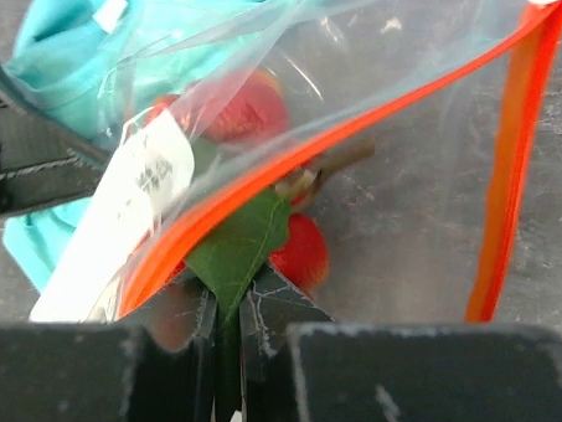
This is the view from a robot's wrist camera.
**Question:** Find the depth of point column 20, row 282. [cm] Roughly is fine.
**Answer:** 37 centimeters

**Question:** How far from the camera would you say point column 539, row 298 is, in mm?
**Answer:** 215 millimeters

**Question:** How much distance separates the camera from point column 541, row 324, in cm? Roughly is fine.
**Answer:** 21 centimeters

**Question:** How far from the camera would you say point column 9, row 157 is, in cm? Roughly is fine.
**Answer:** 25 centimeters

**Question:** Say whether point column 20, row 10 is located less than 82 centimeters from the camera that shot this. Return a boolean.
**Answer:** True

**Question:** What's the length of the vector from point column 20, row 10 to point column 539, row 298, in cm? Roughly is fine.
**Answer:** 46 centimeters

